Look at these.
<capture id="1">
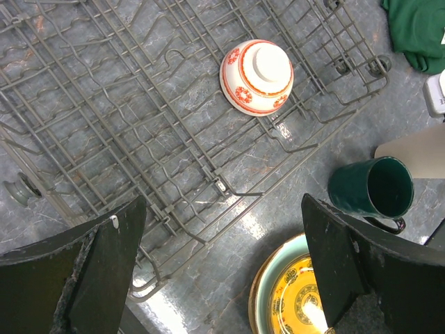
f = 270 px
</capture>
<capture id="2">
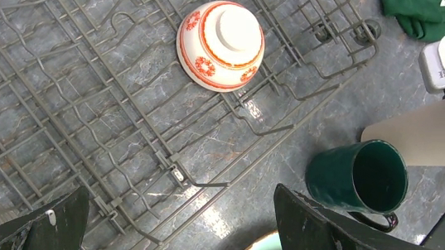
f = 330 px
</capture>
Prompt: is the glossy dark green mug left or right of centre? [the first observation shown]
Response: right

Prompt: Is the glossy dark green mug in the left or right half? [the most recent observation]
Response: right

